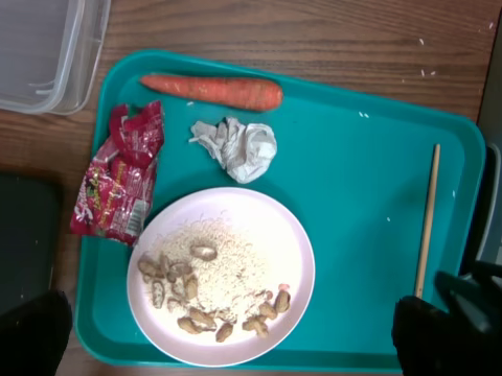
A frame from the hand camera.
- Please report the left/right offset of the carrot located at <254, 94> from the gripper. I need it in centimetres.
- 2.0 cm to the right to line up with the carrot located at <254, 94>.
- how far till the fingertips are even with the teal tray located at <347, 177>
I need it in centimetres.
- Close to 26.2 cm.
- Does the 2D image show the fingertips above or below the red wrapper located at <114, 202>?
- The fingertips appear below the red wrapper located at <114, 202> in the 2D image.
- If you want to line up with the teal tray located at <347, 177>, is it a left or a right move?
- Going by the photo, right.
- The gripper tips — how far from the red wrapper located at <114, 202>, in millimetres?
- Close to 232 mm.
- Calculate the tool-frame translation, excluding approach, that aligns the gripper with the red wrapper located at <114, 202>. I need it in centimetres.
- Aligning the claw with the red wrapper located at <114, 202> in the gripper frame takes 10.5 cm to the left and 7.1 cm down.
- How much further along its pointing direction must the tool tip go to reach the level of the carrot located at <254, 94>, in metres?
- That'd be 0.241 m.
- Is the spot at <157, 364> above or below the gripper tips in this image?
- The spot at <157, 364> appears below the gripper tips in the image.
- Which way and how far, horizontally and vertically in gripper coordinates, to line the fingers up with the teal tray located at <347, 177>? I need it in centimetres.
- The alignment correction needed for the teal tray located at <347, 177> in the end effector's frame is 12.3 cm to the right and 7.7 cm down.
